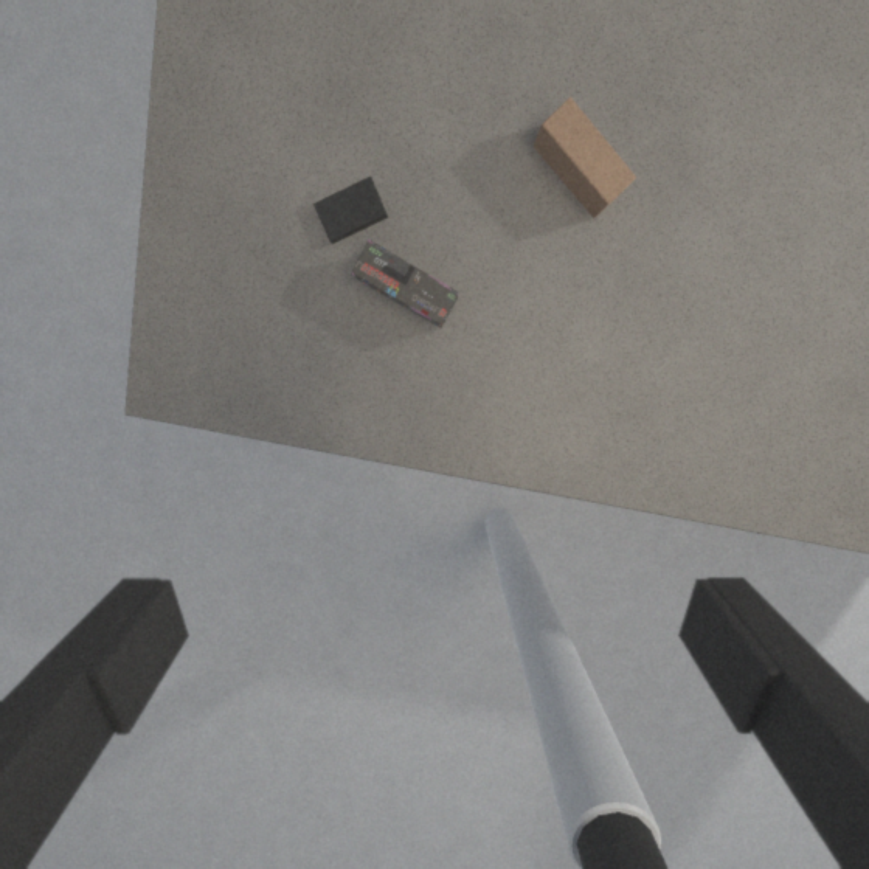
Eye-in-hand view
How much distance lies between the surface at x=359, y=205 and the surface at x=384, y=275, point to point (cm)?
around 6.8 cm

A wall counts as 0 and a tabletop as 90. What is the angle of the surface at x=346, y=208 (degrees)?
around 90 degrees

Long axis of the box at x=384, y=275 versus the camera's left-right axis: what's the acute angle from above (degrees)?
around 30 degrees

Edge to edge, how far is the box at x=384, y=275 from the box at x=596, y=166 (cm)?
around 12.4 cm

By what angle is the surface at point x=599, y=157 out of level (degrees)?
around 0 degrees

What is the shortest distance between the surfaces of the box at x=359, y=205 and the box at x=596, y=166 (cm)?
around 12.9 cm

